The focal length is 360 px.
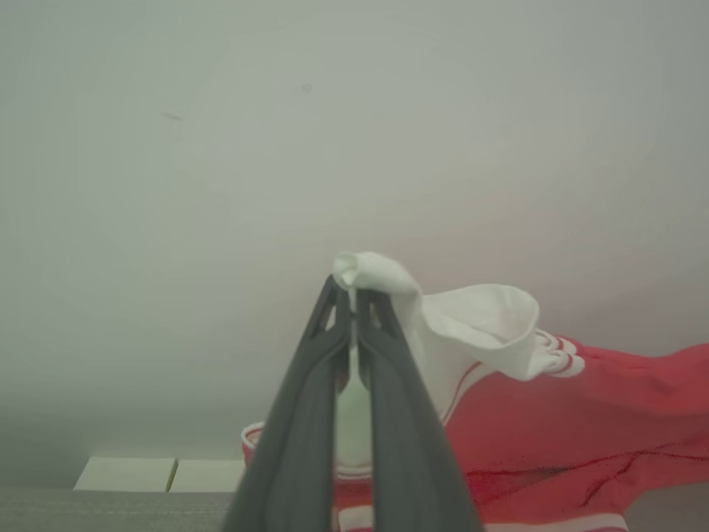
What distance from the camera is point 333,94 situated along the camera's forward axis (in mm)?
219

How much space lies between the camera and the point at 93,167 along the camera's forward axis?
24.3cm

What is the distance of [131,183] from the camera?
0.814 feet

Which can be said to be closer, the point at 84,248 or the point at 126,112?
the point at 126,112

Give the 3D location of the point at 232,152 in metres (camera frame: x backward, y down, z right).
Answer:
(-0.237, -0.074, -0.080)

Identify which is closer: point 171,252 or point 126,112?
point 126,112

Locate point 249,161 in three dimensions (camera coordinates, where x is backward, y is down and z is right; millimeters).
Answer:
(-239, -69, -69)

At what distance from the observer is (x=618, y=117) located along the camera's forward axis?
22.2 cm

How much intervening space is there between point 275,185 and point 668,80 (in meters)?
0.263

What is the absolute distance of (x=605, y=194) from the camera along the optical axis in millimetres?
248

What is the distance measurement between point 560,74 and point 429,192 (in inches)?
4.19

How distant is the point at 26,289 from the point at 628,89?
46.2 cm

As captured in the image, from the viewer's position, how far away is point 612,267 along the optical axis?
27.6cm

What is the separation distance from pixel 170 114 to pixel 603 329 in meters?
0.373

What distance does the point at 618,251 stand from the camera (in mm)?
270

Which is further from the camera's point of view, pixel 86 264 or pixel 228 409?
pixel 228 409

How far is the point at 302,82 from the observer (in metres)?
0.215
